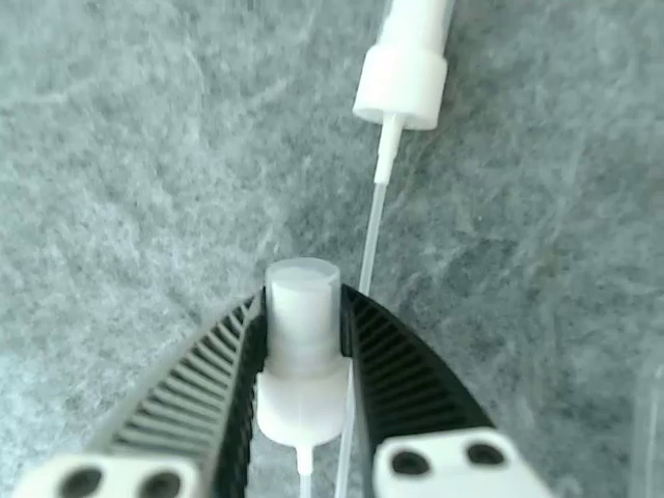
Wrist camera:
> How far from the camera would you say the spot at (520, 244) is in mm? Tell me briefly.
The distance from the camera to the spot at (520, 244) is 133 mm.
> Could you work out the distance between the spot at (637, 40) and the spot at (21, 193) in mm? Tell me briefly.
The distance from the spot at (637, 40) to the spot at (21, 193) is 180 mm.
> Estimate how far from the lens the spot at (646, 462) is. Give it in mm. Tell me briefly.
The estimated depth of the spot at (646, 462) from the camera is 138 mm.
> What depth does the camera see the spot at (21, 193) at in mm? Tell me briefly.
The spot at (21, 193) sits 140 mm from the camera.
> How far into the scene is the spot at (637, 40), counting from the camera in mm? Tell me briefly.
From where the picture was taken, the spot at (637, 40) is about 125 mm away.
